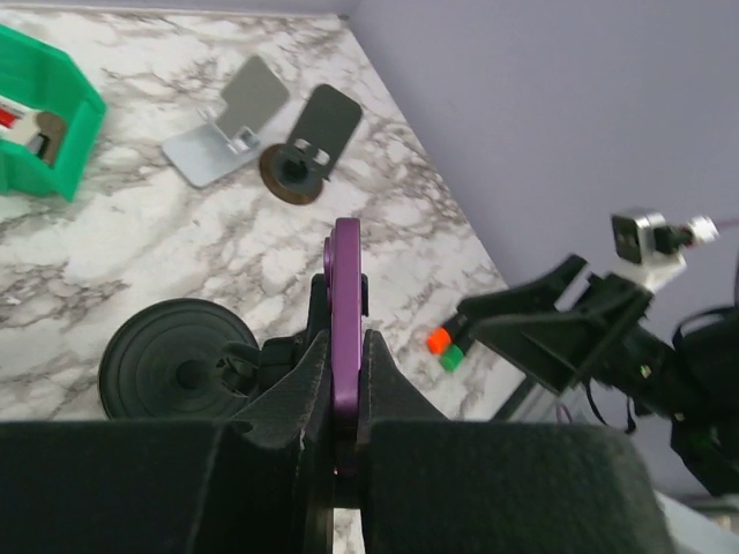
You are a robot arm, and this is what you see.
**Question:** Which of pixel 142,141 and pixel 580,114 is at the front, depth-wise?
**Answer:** pixel 142,141

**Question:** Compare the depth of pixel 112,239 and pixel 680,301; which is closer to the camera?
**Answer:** pixel 112,239

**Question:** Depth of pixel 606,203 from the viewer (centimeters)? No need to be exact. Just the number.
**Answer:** 68

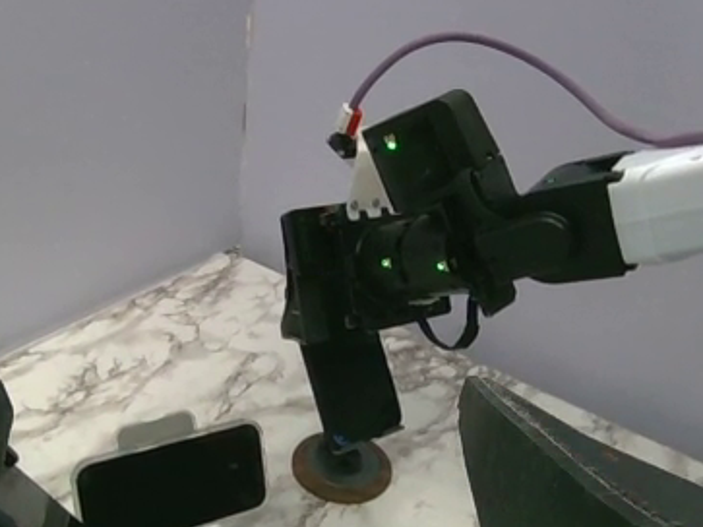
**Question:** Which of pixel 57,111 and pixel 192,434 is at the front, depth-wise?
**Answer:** pixel 192,434

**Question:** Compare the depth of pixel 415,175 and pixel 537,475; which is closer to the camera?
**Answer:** pixel 537,475

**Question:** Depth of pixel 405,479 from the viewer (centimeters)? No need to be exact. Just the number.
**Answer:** 71

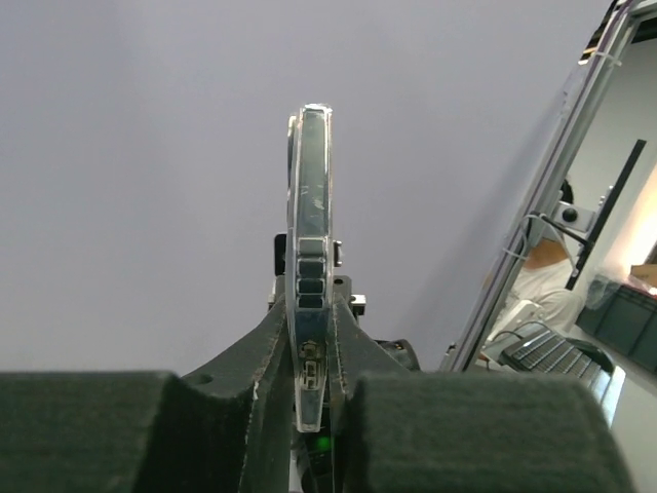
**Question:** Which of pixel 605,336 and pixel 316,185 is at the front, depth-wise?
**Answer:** pixel 316,185

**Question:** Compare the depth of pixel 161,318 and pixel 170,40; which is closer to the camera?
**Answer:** pixel 170,40

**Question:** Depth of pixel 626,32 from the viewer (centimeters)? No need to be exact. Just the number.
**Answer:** 61

